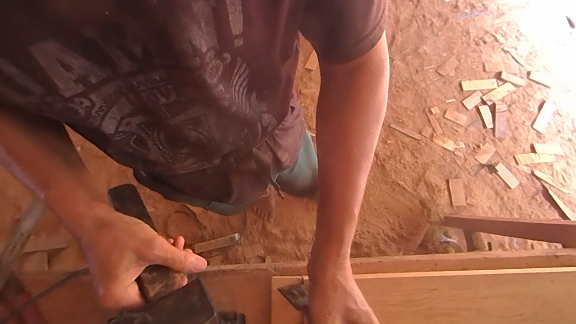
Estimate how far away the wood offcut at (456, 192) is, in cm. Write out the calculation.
Opposite edges: (455, 178), (459, 206)
Real size ≈ 13.3 cm
Size in pixels = √((459 - 455)² + (206 - 178)²) = 28 px
Focal length ≈ 260 px
Distance from the camera = focal length · real size / size in pixels = 260 · 13.3 / 28 = 123.5 cm
